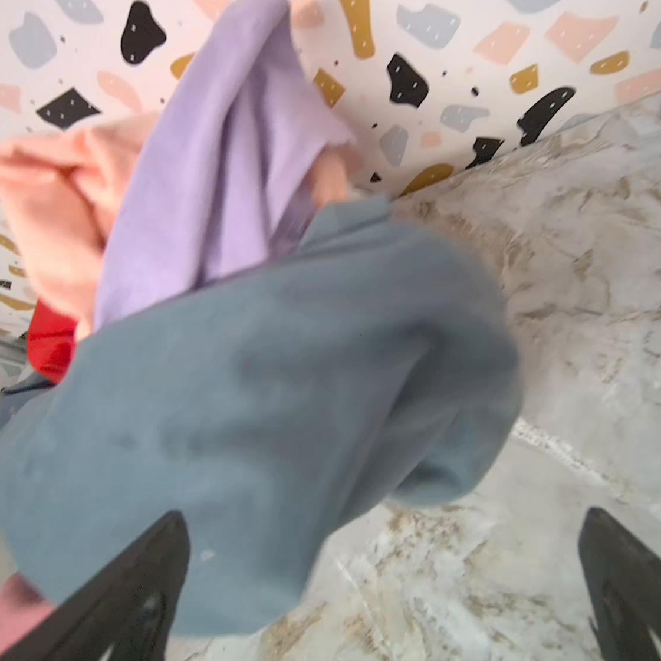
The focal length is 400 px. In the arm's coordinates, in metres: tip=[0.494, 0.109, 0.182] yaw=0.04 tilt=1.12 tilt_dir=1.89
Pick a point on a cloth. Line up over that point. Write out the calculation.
Cloth: at (218, 210)
Spot straight below the gripper: (529, 556)
Gap right in the image ≈ -0.070 m
Gap up in the image ≈ 0.118 m
Image right, in the arm's axes = (cos(yaw), sin(yaw)) = (cos(0.04), sin(0.04)) = (0.999, 0.040)
Image up, in the arm's axes = (-sin(yaw), cos(yaw)) = (-0.040, 0.999)
Move = gap right · image right + gap up · image up = -0.070 · (0.999, 0.040) + 0.118 · (-0.040, 0.999) = (-0.075, 0.115) m
New position = tip + move = (0.494, 0.109) + (-0.075, 0.115) = (0.419, 0.224) m
Distance to move = √((-0.075)² + 0.115²) = 0.137 m
Lined up already (within 0.02 m)? 0.137 ≥ 0.02, so no
